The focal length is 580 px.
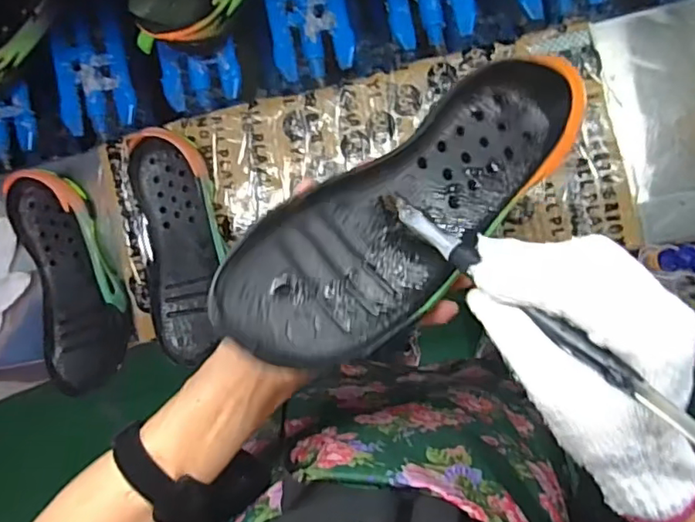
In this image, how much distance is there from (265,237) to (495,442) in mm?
271

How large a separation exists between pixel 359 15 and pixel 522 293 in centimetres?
65.6

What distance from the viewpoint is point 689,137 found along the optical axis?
58.8cm

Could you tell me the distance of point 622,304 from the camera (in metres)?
0.274

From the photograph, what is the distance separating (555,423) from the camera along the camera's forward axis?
0.283 meters

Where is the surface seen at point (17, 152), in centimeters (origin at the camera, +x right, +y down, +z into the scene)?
(-42.4, -13.9, 74.4)

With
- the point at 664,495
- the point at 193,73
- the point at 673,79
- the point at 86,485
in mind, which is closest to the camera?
the point at 664,495

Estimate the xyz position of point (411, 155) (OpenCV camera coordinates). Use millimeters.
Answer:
(40, -65, 359)

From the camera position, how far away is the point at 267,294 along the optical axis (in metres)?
0.318

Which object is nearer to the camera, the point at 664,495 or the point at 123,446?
the point at 664,495

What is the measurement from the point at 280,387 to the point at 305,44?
17.01 inches

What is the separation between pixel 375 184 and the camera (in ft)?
1.156

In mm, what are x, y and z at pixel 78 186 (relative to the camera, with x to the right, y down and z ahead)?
(-319, -88, 686)

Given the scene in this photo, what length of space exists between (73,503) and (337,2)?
0.564 metres

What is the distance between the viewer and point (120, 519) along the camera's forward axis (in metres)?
0.359

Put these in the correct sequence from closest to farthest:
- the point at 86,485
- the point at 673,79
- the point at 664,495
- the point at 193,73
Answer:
the point at 664,495 < the point at 86,485 < the point at 673,79 < the point at 193,73

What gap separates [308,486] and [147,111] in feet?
2.222

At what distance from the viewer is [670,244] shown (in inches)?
22.99

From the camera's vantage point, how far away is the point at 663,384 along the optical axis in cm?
25.7

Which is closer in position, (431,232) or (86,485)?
(431,232)

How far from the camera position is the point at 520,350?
0.290 meters

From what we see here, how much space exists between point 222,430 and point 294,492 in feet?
0.227

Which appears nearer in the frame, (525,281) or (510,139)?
(525,281)
